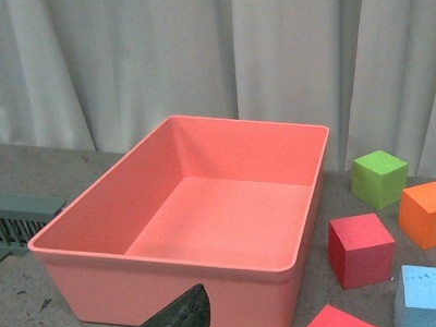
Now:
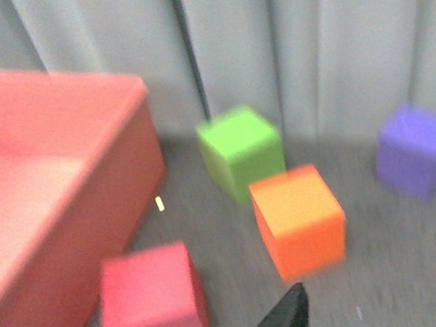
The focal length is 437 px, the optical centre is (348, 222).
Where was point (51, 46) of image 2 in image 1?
[260, 107]
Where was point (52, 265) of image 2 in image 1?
[311, 214]
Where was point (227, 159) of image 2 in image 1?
[381, 175]
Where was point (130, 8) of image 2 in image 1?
[319, 85]
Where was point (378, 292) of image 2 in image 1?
out of view
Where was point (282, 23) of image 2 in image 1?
[409, 98]
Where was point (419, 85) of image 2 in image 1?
out of view
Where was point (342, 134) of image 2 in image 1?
out of view
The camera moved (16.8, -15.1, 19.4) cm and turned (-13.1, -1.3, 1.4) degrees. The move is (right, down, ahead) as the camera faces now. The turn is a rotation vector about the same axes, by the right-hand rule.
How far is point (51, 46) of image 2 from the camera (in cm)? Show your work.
In image 1: (260, 107)
Lens distortion: small
Without the rotation = (260, 107) rotated by (13.1, 1.3, -1.4) degrees = (258, -6)
Parallax in x = 258 - 51 = 207 px
Pixels from centre = 258 - 348 = -90 px
Depth = (focal length * move right - pixels from centre * move ahead) / parallax = (437 * 16.8 - (-90) * 19.4) / 207 = (7341.6 - (-1746)) / 207 = 9087.6 / 207 = 43.9 cm
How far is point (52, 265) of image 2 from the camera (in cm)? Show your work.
In image 1: (311, 214)
Lens distortion: small
Without the rotation = (311, 214) rotated by (13.1, 1.3, -1.4) degrees = (319, 113)
Parallax in x = 319 - 52 = 267 px
Pixels from centre = 319 - 348 = -29 px
Depth = (focal length * move right - pixels from centre * move ahead) / parallax = (437 * 16.8 - (-29) * 19.4) / 267 = (7341.6 - (-562.6)) / 267 = 7904.2 / 267 = 29.6 cm
